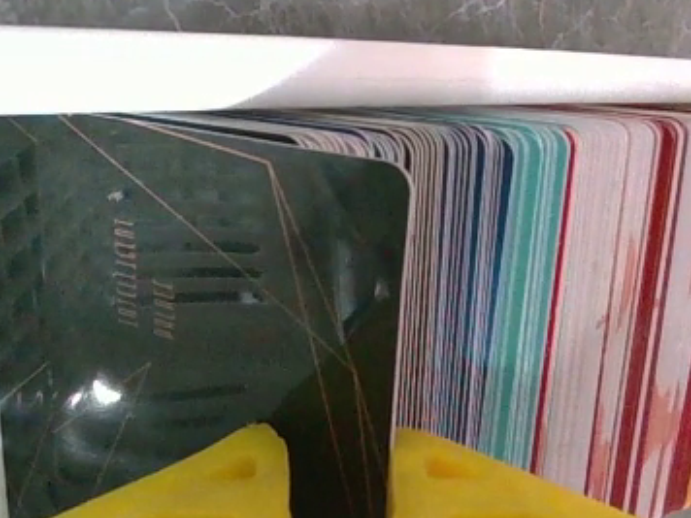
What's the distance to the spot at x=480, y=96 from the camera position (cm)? 11.1 cm
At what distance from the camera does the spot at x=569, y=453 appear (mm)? 132 mm
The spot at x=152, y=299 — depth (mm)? 95 mm
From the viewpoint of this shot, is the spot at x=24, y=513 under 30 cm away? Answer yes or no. yes
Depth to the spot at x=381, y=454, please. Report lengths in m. 0.082 m
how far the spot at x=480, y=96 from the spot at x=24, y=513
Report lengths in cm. 9.8 cm
